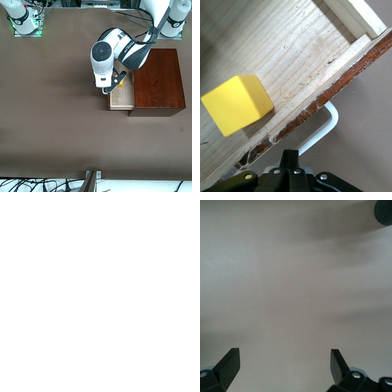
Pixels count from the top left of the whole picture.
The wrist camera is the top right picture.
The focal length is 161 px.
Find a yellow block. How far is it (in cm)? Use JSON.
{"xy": [237, 104], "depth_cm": 16.2}
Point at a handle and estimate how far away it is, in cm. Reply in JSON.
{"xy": [326, 126], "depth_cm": 21.8}
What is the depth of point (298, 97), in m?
0.160
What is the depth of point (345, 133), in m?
0.323
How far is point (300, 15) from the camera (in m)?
0.184
